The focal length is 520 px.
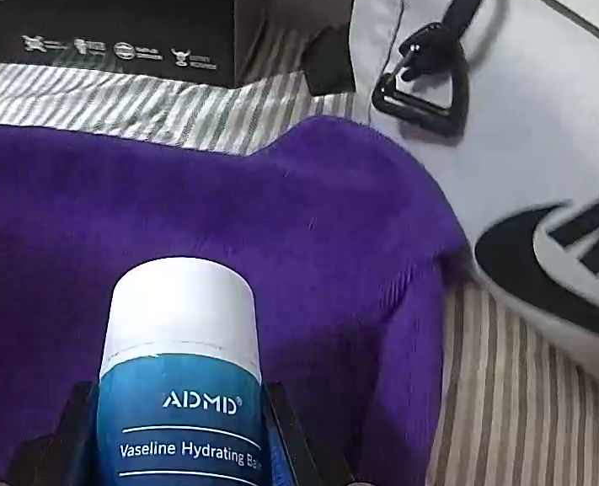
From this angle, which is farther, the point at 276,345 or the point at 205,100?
the point at 205,100

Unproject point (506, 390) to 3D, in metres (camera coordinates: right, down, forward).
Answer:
(0.085, 0.056, 0.191)

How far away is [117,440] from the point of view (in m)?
0.085

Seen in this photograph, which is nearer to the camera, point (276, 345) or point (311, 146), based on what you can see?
point (276, 345)

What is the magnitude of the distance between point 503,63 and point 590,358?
115mm

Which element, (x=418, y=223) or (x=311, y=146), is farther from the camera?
(x=311, y=146)

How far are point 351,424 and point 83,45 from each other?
25.1cm

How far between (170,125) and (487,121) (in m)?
0.165

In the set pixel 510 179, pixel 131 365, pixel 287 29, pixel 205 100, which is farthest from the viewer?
pixel 287 29

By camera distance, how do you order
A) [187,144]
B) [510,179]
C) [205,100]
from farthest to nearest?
1. [205,100]
2. [187,144]
3. [510,179]

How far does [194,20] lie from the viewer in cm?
25.3

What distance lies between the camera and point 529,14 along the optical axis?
14.2 cm

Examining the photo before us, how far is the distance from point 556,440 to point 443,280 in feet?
0.278

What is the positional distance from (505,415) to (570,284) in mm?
56

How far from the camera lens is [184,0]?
0.798ft

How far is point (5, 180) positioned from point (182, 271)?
5.66 inches

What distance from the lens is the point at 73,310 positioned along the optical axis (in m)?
0.182

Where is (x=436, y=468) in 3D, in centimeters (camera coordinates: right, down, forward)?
(5.2, 7.8, 16.9)

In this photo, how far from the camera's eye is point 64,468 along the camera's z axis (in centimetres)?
7.2

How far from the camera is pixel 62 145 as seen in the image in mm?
194

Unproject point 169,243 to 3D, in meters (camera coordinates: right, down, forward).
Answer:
(-0.051, 0.000, 0.200)

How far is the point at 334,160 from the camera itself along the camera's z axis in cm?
19.9

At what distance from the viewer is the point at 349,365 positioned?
0.180 meters
